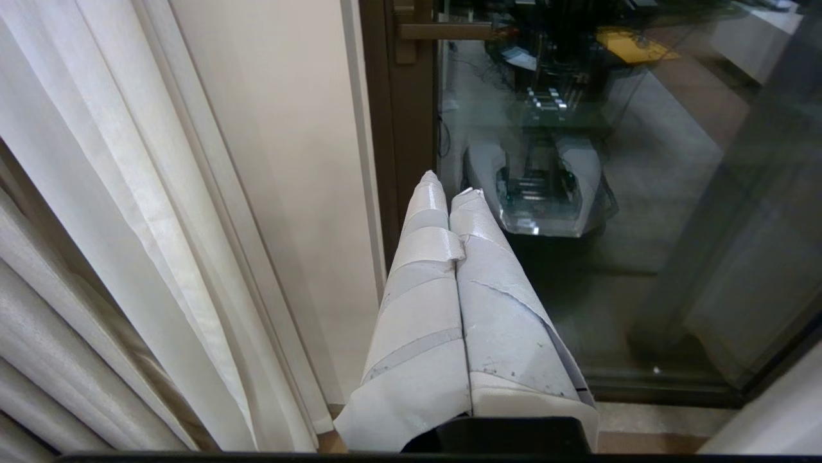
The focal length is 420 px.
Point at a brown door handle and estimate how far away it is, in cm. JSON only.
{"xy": [415, 27], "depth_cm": 53.4}
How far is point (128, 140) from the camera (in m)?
0.429
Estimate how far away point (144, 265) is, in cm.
52.7
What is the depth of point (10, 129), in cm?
38.8
